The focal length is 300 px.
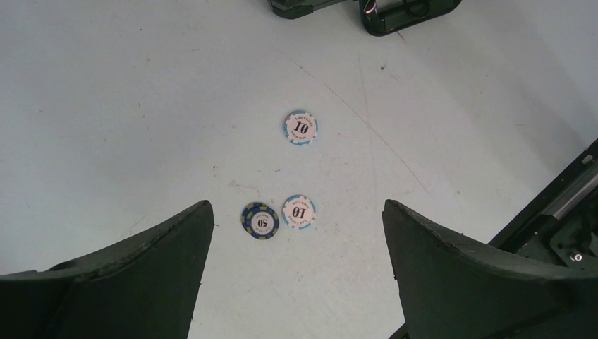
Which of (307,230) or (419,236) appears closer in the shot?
(419,236)

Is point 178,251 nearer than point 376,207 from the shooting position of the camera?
Yes

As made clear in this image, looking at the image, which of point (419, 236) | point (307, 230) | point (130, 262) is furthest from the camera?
point (307, 230)

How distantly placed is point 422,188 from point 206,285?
289mm

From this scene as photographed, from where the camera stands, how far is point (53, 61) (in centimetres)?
37.3

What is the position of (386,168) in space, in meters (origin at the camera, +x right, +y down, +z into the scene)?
(0.107, -0.003, 0.376)

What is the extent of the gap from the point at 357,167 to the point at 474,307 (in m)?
0.307

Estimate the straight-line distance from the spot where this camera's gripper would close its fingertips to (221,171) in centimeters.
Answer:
24.2

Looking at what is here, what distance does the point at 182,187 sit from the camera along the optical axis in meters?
0.369

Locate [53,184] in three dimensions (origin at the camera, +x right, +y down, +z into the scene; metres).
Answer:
(-0.301, 0.017, 0.366)

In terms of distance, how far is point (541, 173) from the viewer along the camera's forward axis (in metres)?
0.379

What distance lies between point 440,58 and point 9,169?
55.0cm

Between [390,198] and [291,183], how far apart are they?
12.3cm

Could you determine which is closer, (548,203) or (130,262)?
(130,262)

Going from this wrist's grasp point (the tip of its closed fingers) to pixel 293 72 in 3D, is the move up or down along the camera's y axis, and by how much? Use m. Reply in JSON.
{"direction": "up", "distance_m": 0.140}

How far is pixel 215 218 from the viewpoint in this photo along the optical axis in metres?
0.368

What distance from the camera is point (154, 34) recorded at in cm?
37.7

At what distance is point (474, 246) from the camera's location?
0.088m

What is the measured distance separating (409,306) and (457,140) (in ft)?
1.047

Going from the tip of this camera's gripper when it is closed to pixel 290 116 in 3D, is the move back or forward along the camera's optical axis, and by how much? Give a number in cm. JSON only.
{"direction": "forward", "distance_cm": 22.6}

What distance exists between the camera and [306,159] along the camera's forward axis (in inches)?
14.73

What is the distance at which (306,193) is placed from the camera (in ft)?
1.221

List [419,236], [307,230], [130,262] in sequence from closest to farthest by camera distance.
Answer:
[130,262] → [419,236] → [307,230]

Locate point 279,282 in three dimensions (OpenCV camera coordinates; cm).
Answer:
(-2.6, 13.6, 36.7)

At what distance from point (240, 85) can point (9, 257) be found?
13.61 inches

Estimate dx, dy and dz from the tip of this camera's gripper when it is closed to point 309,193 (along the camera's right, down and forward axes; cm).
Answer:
(1.3, 1.0, 22.3)

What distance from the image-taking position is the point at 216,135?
1.223 ft
